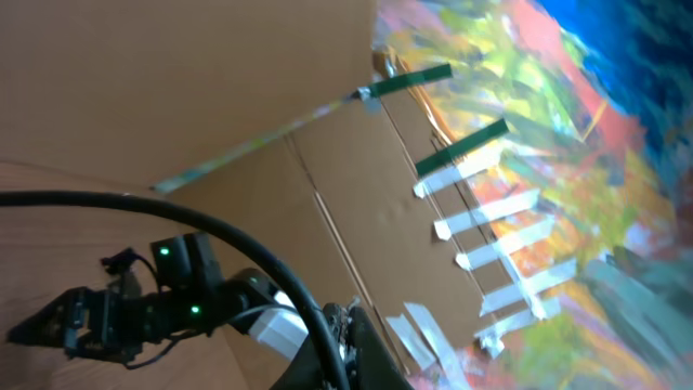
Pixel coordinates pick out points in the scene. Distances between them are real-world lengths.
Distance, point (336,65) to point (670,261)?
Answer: 44.7 inches.
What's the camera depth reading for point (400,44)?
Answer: 44.6 inches.
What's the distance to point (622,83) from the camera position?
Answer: 44.0 inches.
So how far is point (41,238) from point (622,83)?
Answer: 61.8 inches.
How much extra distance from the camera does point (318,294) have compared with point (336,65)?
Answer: 5.8 inches.
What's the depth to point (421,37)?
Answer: 44.7 inches.
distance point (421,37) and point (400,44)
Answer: 2.9 inches.
